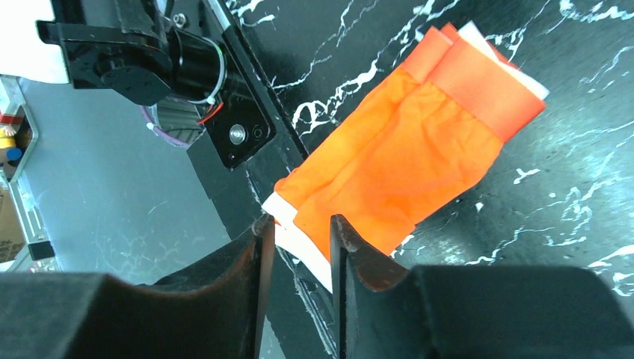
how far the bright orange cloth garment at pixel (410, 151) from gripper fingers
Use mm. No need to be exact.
101
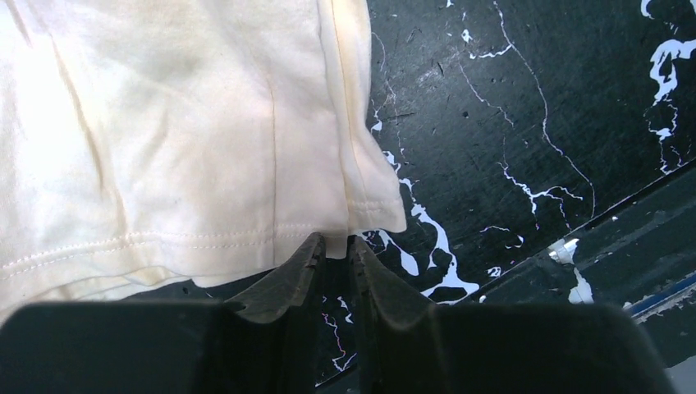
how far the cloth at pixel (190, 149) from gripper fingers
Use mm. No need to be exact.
67
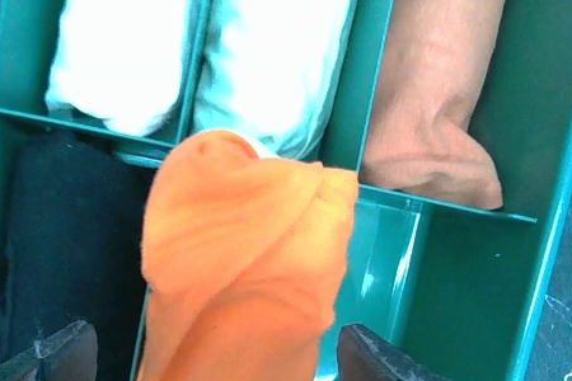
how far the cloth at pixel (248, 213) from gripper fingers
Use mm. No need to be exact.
35
